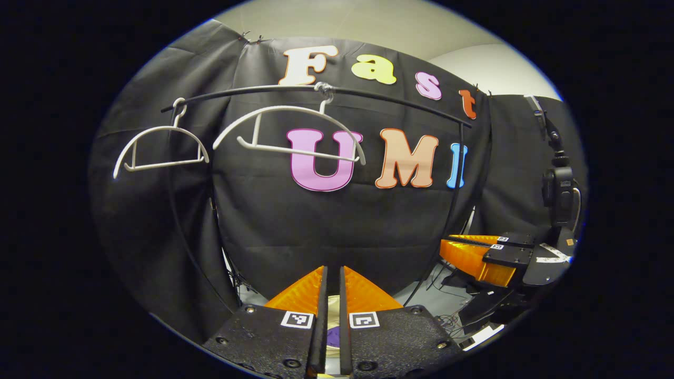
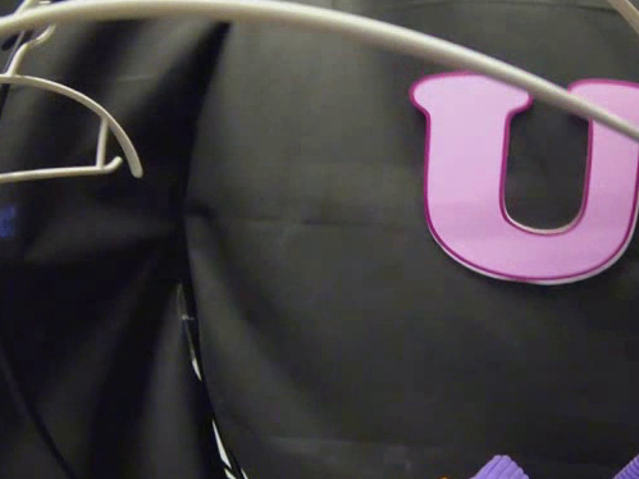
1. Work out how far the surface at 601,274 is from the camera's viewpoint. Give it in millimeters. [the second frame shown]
381
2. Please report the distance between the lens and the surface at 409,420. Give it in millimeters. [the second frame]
493
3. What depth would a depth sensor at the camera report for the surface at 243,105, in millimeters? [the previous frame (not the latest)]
552
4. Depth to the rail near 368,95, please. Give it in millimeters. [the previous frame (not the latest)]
330
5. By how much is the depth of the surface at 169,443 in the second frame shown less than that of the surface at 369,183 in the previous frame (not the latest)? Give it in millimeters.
162
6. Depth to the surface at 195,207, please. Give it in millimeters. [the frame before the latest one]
469
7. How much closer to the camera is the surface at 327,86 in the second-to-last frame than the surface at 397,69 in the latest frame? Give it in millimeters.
189
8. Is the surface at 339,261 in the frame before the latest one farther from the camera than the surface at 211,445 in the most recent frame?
yep
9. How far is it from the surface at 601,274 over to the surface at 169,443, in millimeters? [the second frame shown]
682
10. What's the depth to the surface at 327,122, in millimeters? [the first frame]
645
